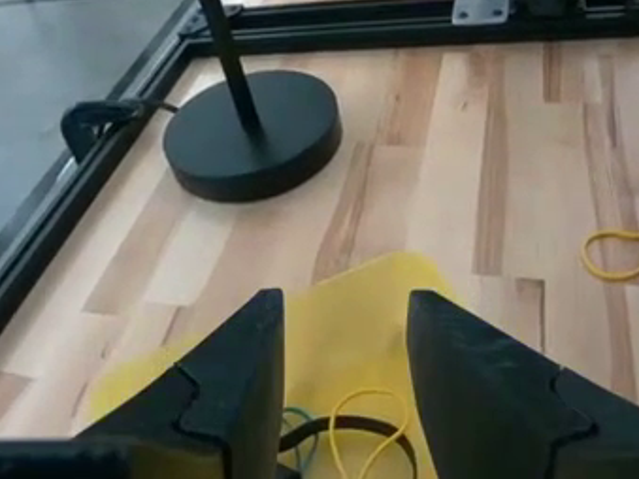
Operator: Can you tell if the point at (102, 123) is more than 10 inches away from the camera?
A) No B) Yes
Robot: B
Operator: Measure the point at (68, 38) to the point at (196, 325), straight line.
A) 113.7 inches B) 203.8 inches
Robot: A
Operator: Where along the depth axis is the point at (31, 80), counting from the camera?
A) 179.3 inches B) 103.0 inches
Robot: B
